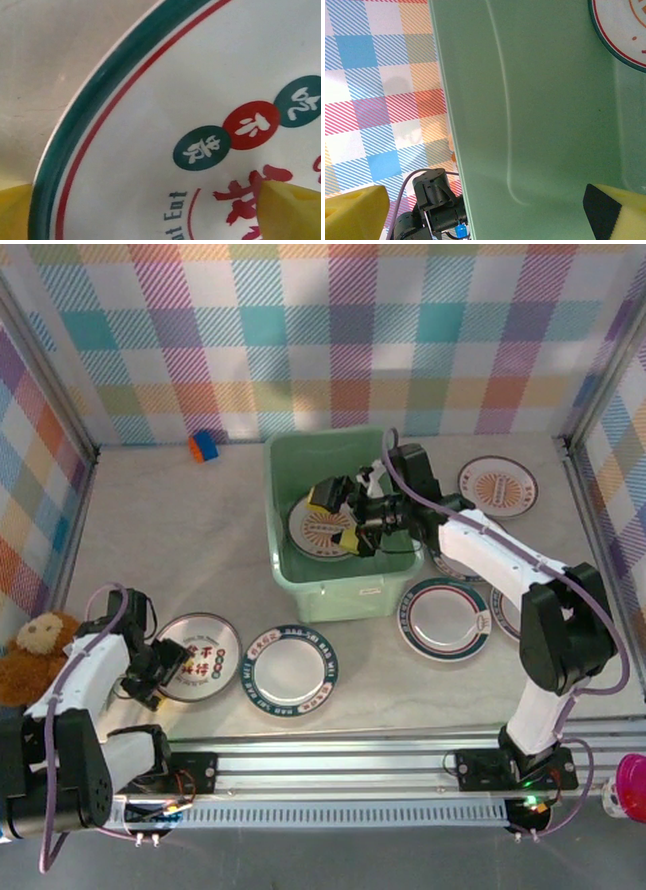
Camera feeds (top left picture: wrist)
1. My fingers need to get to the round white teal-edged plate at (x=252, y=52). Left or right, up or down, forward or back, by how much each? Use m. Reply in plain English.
Your fingertips get to the round white teal-edged plate at (x=252, y=52) if you move the hand 0.023 meters to the right, 0.049 meters up and 0.005 meters back.
